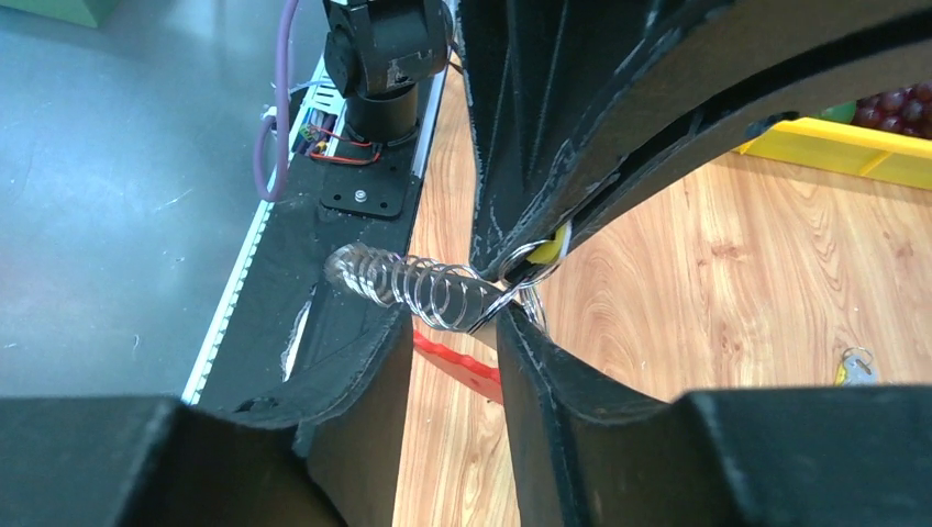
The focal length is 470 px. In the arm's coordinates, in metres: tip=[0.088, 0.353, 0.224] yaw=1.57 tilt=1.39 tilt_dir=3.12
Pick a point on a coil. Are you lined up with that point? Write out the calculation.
Coil: pixel (408, 283)
Going straight down, the gripper lands at: (442, 317)
Error right in the picture ≈ -0.011 m
Error up in the picture ≈ 0.014 m
Picture right, in the arm's axes = (cos(yaw), sin(yaw)) = (cos(1.57), sin(1.57)) = (0.001, 1.000)
Picture up, in the arm's axes = (-sin(yaw), cos(yaw)) = (-1.000, 0.001)
Move = error right × picture right + error up × picture up = -0.011 × (0.001, 1.000) + 0.014 × (-1.000, 0.001) = (-0.014, -0.011) m
Goal = tip + move = (0.088, 0.353) + (-0.014, -0.011) = (0.074, 0.342) m
Length of the move = √((-0.014)² + (-0.011)²) = 0.018 m
Lined up (within 0.02 m)? 0.018 < 0.02, so yes
